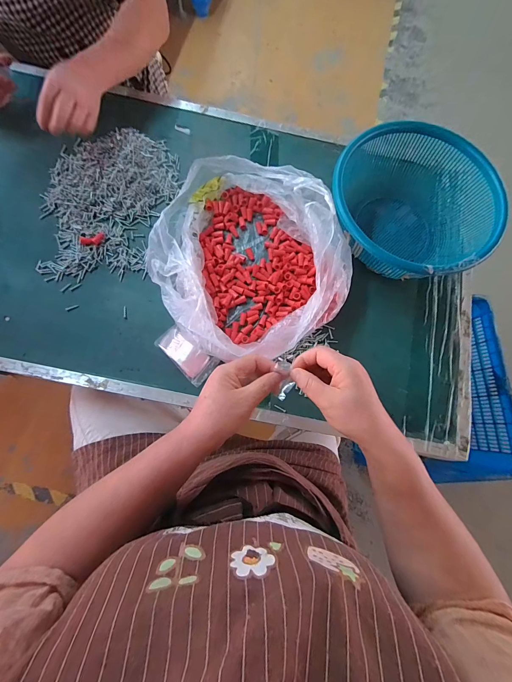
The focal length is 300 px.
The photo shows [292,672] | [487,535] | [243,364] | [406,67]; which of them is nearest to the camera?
[292,672]

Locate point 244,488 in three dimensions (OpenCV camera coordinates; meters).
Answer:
(-0.014, 0.180, 0.372)

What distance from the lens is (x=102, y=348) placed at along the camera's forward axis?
50.6 cm

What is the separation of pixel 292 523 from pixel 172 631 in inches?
5.01

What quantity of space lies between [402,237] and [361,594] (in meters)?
0.583

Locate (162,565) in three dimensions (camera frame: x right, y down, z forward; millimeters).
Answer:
(-67, 161, 218)

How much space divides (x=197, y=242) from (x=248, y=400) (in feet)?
1.013

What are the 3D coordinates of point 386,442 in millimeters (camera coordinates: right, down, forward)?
(129, 100, 299)

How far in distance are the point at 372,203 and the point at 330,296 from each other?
284 millimetres

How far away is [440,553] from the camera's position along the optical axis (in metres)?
0.293

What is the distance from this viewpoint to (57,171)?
567mm

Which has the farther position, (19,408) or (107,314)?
(19,408)

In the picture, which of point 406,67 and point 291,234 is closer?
point 291,234

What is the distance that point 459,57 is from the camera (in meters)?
1.741

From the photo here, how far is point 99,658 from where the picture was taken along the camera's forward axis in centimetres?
16.4

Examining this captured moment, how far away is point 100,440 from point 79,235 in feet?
1.179

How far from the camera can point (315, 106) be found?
1613mm

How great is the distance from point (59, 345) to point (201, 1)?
2.255 meters

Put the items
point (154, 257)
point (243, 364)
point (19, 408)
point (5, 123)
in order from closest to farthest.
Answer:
point (243, 364) < point (154, 257) < point (5, 123) < point (19, 408)

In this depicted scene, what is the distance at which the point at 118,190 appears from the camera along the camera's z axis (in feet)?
1.827

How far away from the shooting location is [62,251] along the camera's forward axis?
20.97 inches

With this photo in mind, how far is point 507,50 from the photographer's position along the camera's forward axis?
1648mm

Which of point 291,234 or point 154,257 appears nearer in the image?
point 154,257
